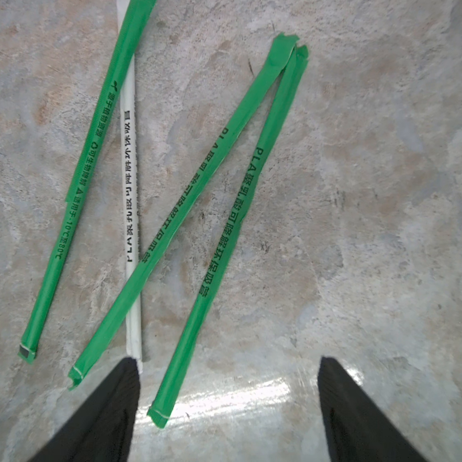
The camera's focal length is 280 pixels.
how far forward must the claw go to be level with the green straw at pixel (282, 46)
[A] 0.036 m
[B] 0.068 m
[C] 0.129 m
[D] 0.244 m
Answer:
[C]
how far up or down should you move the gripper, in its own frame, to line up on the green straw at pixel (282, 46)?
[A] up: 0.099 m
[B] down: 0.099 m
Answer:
[A]
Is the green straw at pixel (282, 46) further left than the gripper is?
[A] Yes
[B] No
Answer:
[B]
